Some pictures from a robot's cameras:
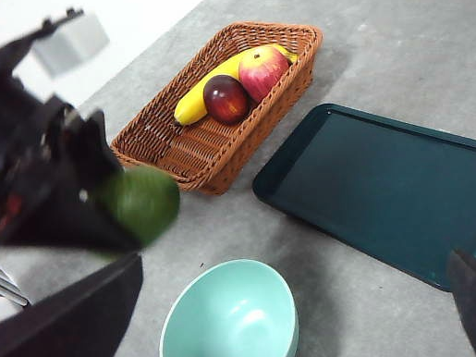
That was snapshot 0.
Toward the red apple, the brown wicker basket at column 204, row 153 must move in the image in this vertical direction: up.
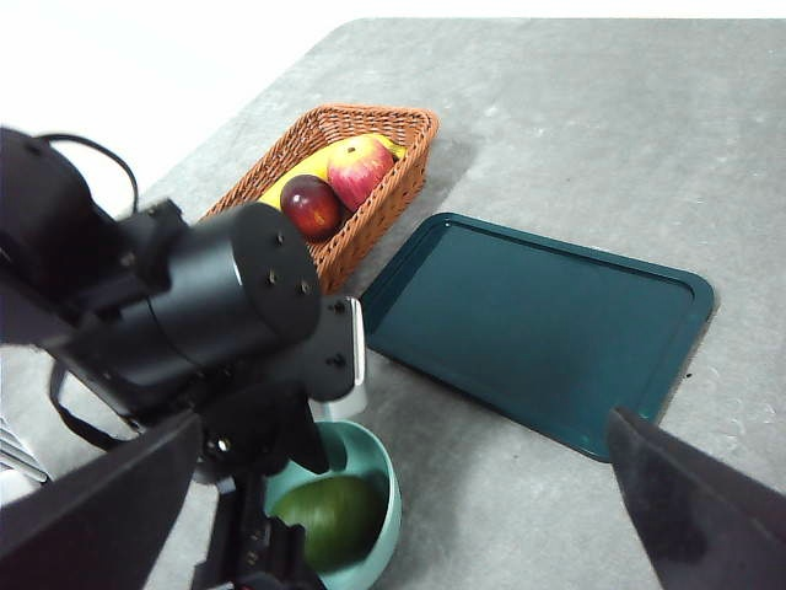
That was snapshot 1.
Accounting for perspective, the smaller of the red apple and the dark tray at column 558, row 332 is the red apple.
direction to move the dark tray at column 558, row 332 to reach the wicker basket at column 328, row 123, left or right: left
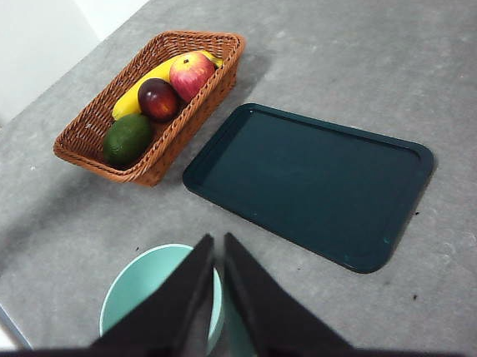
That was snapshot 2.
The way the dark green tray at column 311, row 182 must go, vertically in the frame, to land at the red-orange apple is up.
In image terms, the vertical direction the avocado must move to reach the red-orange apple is up.
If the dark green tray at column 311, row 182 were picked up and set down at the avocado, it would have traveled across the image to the left.
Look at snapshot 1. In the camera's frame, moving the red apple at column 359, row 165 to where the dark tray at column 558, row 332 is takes 16.1 cm to the right, 15.4 cm down and 11.3 cm back.
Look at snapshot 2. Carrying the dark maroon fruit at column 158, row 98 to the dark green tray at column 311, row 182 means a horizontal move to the right in the frame.
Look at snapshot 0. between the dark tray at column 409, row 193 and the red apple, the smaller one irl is the red apple.
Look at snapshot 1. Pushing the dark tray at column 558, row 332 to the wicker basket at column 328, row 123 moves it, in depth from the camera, farther
